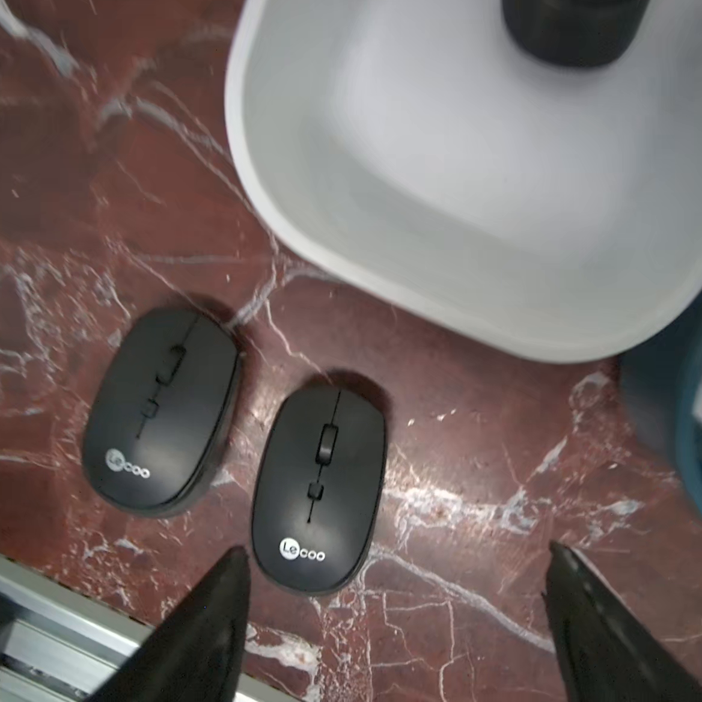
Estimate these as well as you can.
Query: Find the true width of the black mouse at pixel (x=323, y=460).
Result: about 5.7 centimeters
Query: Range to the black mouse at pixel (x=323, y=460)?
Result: about 18.4 centimeters
